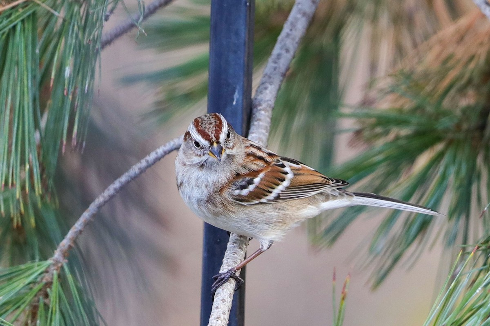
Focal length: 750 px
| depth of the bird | 14.7 in |
